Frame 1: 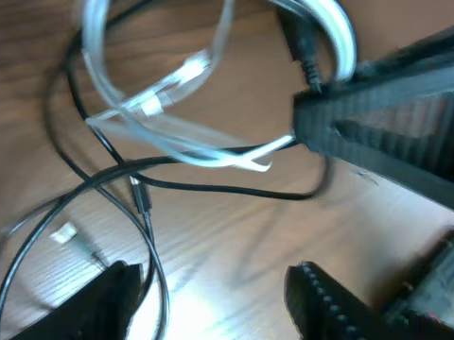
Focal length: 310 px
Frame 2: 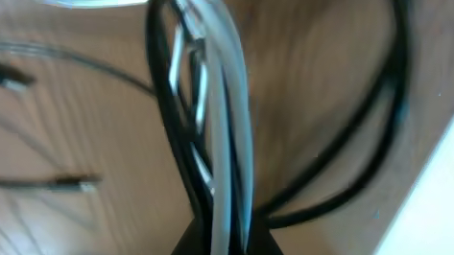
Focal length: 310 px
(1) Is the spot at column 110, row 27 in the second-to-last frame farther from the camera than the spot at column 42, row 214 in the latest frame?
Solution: No.
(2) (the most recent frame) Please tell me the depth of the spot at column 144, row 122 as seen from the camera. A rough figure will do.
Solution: 29 cm.
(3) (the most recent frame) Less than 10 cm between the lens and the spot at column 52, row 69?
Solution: No.
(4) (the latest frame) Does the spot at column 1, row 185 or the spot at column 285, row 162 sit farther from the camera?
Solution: The spot at column 285, row 162.
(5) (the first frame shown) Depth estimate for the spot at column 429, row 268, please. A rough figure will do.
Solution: 45 cm.
